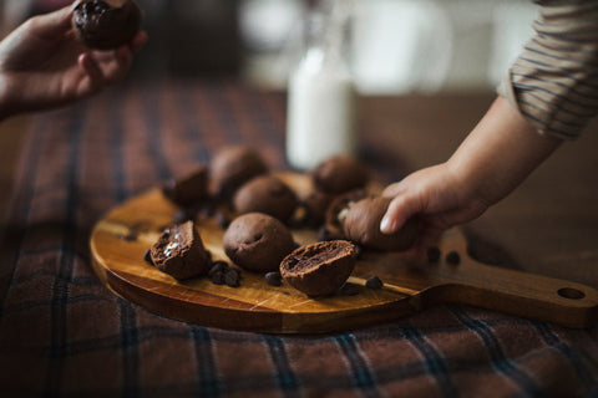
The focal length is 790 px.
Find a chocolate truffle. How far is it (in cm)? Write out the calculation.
Position in the image: (370, 226)
Edge pixels: (345, 213), (414, 241)
Size in pixels = √((414 − 345)² + (241 − 213)²) = 74 px
True size ≈ 4.4 cm
Depth = focal length × true size / size in pixels = 790 × 4.4 / 74 = 47.0 cm
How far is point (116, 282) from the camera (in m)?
0.46
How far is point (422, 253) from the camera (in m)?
0.49
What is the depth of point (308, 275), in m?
0.43
